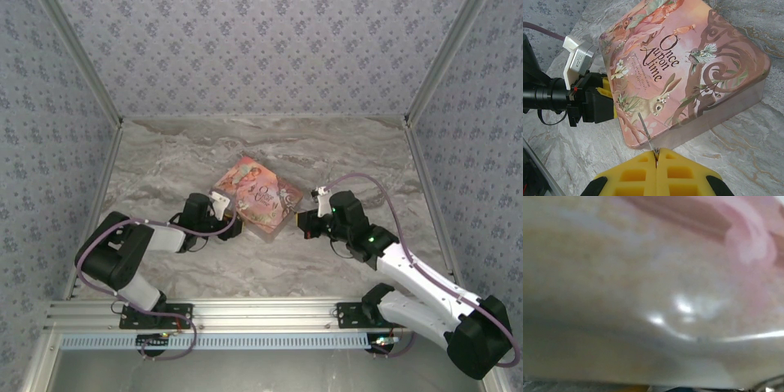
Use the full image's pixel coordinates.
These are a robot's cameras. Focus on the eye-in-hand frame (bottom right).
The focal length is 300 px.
the spot at (671, 333) observed depth: 0.046 m
the spot at (641, 387) depth from viewpoint: 0.086 m
d(the spot at (671, 333), the spot at (731, 352)): 0.011 m
the spot at (751, 341) to the spot at (693, 342) straight line: 0.010 m
measured depth of the spot at (693, 342): 0.046 m
the spot at (781, 284) to the spot at (599, 314) dist: 0.031 m
the spot at (731, 352) depth value: 0.047 m
